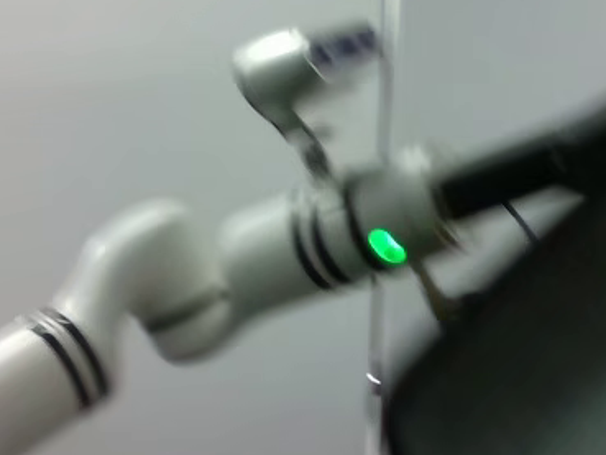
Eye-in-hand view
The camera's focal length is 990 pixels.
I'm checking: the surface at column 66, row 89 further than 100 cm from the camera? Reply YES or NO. NO
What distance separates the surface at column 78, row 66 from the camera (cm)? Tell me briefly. Close to 80.4 cm.
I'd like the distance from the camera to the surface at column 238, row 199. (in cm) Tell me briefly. 78.7 cm or so.
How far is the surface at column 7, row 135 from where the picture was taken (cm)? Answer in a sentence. The surface at column 7, row 135 sits about 78.7 cm away.
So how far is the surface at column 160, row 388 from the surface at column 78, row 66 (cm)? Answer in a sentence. They're about 26.3 cm apart.
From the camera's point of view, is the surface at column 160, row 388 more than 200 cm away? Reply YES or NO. NO
